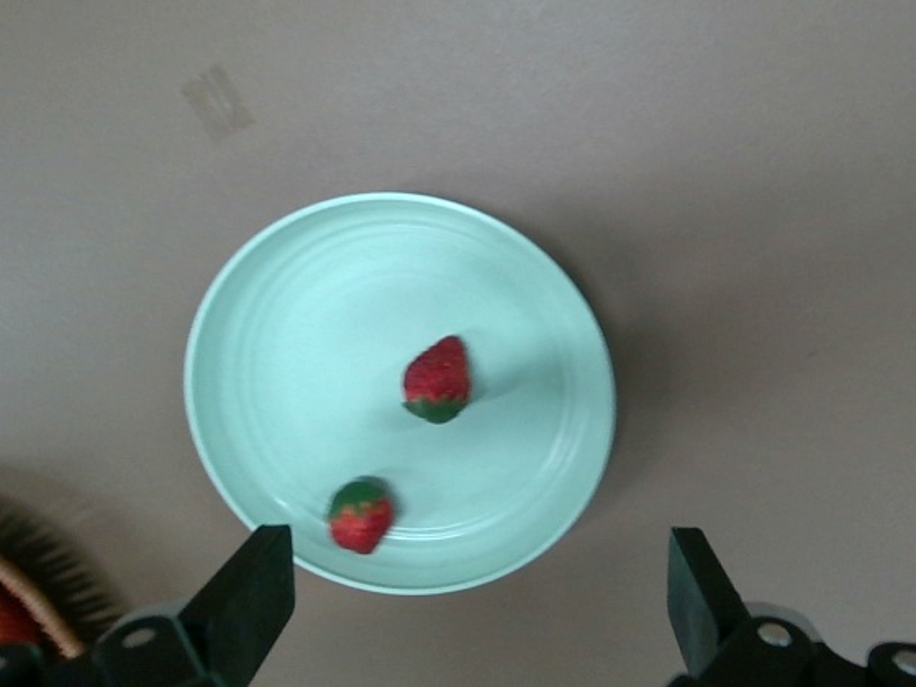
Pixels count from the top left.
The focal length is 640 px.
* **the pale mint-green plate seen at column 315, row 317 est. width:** 19.8 centimetres.
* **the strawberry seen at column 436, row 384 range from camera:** 28.1 centimetres.
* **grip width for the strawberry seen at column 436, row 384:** 3.0 centimetres.
